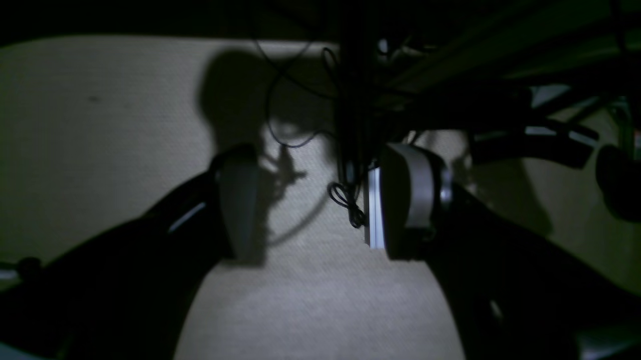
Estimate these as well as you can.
[request] What is the direct line distance between the spot at pixel (225, 37) and the spot at pixel (165, 69)?
A) 0.08 m
B) 0.39 m
C) 0.18 m
[reply] A
[request] Which lies at a shorter distance from the camera: the spot at pixel (435, 316) or the spot at pixel (225, 37)?
A) the spot at pixel (435, 316)
B) the spot at pixel (225, 37)
[reply] B
[request] What's the front-to-back distance from the spot at pixel (252, 74) to the spot at pixel (238, 334), relative to the camera?
A) 0.02 m
B) 0.10 m
C) 0.04 m
D) 0.06 m
[reply] D
[request] Work out how far the spot at pixel (301, 308) is from the camera's viewpoint.
A) 0.18 m
B) 0.39 m
C) 0.84 m
D) 1.83 m
[reply] B
[request] What is the depth value of the spot at pixel (165, 69)?
A) 1.06 m
B) 1.92 m
C) 0.59 m
D) 0.33 m
[reply] D
